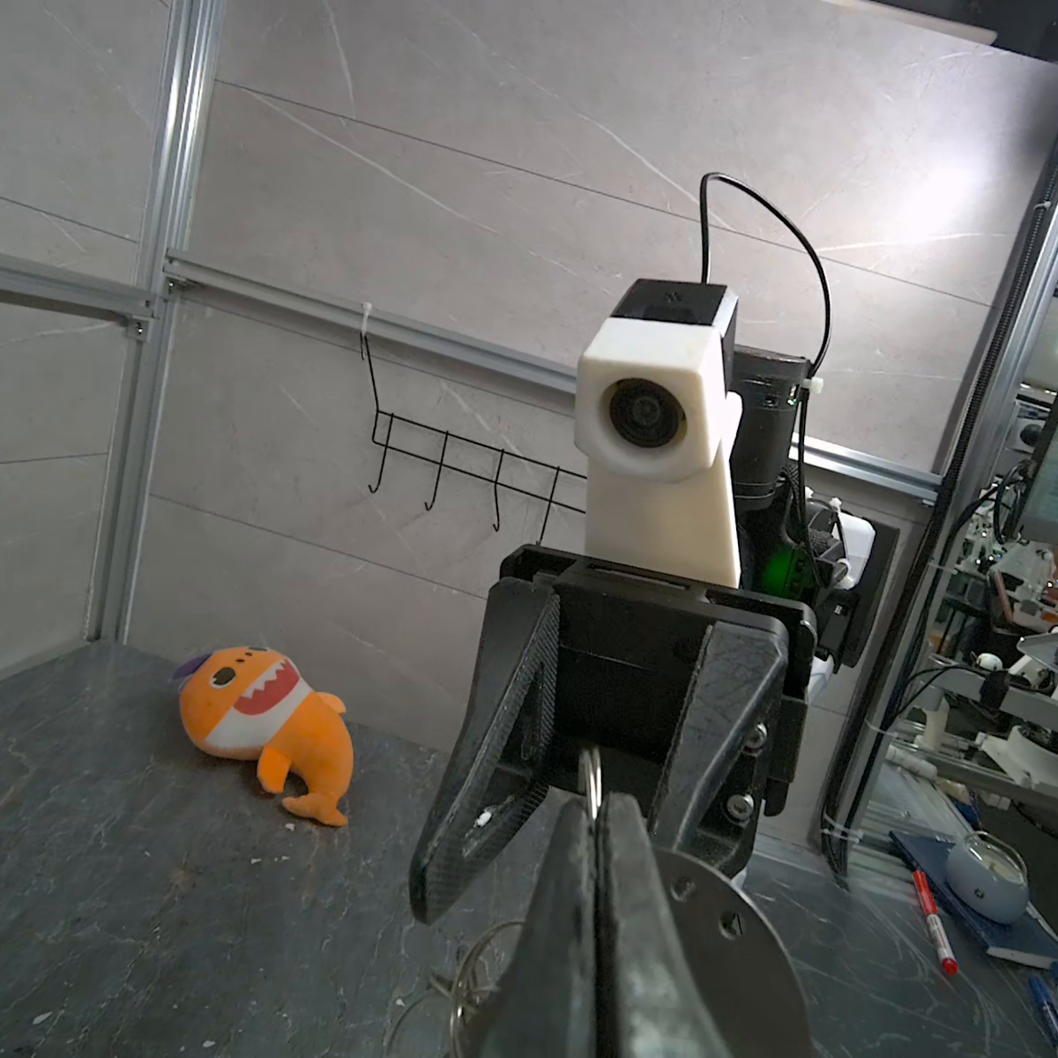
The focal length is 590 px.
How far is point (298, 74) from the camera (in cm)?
72.9
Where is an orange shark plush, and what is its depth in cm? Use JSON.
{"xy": [250, 707], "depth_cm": 62.0}
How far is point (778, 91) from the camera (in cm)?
68.9
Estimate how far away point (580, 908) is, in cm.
7.3
